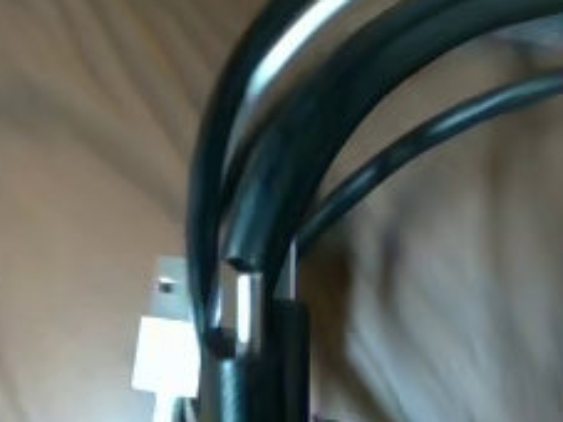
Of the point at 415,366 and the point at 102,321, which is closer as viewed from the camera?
the point at 415,366

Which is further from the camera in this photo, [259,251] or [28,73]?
[28,73]

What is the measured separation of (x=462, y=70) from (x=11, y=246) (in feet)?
0.411

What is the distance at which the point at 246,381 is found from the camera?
0.090 meters

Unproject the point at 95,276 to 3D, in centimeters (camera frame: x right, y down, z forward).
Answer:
(-4.7, 1.7, 20.2)

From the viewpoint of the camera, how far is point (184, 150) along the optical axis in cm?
19.5

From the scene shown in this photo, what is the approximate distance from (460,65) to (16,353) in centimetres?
13.3

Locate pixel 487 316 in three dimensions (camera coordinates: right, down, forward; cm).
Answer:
(4.1, 2.1, 16.3)

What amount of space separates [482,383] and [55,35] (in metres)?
0.140

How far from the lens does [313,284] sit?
178mm

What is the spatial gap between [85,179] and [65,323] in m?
0.037

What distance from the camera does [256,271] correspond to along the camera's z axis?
0.317ft

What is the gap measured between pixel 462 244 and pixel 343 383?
1.53 inches

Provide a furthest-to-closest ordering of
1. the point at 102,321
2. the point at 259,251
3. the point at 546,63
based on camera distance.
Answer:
the point at 102,321 → the point at 546,63 → the point at 259,251

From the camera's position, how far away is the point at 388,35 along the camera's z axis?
0.371 feet

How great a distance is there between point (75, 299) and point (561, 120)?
0.122m

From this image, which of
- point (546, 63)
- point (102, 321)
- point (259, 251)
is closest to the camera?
point (259, 251)

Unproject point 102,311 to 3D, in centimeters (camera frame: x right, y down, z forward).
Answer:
(-4.5, 2.5, 20.0)

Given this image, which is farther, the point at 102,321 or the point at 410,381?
the point at 102,321

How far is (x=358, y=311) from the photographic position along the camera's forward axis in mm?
174

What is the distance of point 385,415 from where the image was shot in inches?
6.66

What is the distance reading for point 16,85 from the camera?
8.63 inches

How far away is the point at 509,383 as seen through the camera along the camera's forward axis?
160mm
